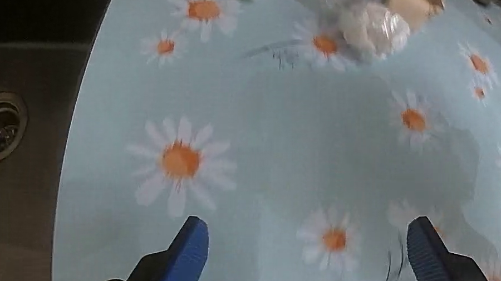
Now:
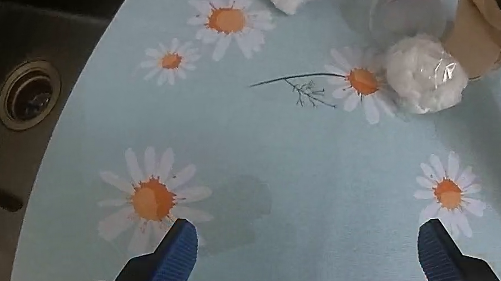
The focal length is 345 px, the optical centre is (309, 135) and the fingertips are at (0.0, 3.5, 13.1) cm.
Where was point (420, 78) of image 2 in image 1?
[373, 32]
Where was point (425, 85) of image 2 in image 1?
[378, 36]
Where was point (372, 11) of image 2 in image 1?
out of view
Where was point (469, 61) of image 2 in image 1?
[407, 15]
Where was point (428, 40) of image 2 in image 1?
[373, 3]
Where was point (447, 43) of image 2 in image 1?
[388, 4]
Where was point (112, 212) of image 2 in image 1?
[145, 180]
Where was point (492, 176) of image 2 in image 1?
[445, 103]
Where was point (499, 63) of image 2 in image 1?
[430, 15]
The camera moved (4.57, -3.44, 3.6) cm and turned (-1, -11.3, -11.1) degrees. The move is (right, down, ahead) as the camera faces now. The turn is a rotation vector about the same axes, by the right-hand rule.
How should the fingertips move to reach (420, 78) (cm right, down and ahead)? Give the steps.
Same point in image 1: (373, 32)
Lens distortion: small
Without the rotation = (373, 32) rotated by (1, 11.3, 11.1) degrees = (468, 41)
Disparity in x = 468 − 420 = 48 px
Pixels from centre = 468 − 309 = 159 px
Depth = (focal length × move right − pixels from centre × move ahead) ÷ disparity = (345 × 4.57 − 159 × 3.6) ÷ 48 = (1576.65 − 572.4) ÷ 48 = 1004.25 ÷ 48 = 20.9 cm
Right of the camera ≈ 7.0 cm
Down from the camera ≈ -3.7 cm
Offset = (right, down, depth) − fingertips = (7.0, -3.7, 20.9) − (0.0, 3.5, 13.1) = (7.0, -7.2, 7.8) cm
Would the fingertips close on that exact spot? no
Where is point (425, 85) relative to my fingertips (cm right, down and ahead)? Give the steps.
Same point in image 1: (378, 36)
Lens distortion: small
Without the rotation = (378, 36) rotated by (1, 11.3, 11.1) degrees = (473, 46)
Disparity in x = 473 − 425 = 48 px
Pixels from centre = 473 − 309 = 164 px
Depth = (focal length × move right − pixels from centre × move ahead) ÷ disparity = (345 × 4.57 − 164 × 3.6) ÷ 48 = (1576.65 − 590.4) ÷ 48 = 986.25 ÷ 48 = 20.5 cm
Right of the camera ≈ 7.2 cm
Down from the camera ≈ -3.2 cm
Offset = (right, down, depth) − fingertips = (7.2, -3.2, 20.5) − (0.0, 3.5, 13.1) = (7.2, -6.7, 7.4) cm
Would the fingertips close on that exact spot? no
